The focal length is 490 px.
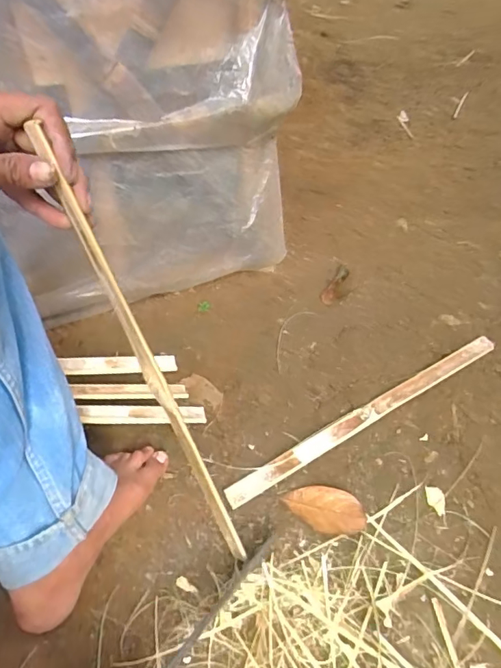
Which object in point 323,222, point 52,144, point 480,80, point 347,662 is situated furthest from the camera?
point 480,80

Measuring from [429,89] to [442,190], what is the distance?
565mm

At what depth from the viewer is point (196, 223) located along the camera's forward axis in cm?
75.2

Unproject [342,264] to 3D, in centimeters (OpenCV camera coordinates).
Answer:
(17.6, -13.2, 92.7)

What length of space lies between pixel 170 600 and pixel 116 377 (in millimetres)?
308

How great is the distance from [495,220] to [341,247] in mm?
361

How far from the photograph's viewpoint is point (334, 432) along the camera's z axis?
0.69 meters

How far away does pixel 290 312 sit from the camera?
2.801 ft

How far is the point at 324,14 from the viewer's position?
6.342 ft

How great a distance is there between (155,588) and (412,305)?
0.61m

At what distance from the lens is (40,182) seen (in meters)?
0.32

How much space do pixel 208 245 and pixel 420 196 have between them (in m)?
0.56

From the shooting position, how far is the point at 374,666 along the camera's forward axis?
1.688 ft

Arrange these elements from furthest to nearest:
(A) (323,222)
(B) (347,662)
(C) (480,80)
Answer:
1. (C) (480,80)
2. (A) (323,222)
3. (B) (347,662)

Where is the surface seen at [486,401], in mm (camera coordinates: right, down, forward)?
(361, 103, 743)

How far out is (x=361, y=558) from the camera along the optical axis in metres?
0.58

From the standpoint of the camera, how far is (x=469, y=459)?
0.68 m

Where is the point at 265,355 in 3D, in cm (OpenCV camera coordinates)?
(2.4, 3.4, 79.3)

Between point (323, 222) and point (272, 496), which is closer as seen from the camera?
point (272, 496)

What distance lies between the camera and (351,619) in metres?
0.54

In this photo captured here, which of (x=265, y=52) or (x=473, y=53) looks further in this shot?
(x=473, y=53)

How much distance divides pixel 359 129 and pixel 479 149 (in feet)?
1.03

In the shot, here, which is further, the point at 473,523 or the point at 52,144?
the point at 473,523
